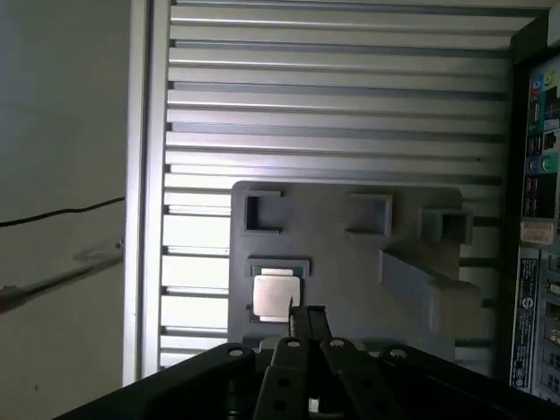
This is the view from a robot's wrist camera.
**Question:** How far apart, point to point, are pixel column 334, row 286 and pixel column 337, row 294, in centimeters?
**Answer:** 0.8 centimeters.

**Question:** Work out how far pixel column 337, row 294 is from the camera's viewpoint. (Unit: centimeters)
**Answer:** 33.6 centimeters.

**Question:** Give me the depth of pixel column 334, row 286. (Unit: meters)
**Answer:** 0.335 meters.

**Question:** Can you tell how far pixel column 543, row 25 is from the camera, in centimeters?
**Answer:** 28.1 centimeters.

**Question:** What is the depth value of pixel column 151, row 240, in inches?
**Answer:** 13.5 inches.

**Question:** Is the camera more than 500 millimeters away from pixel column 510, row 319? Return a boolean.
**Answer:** False

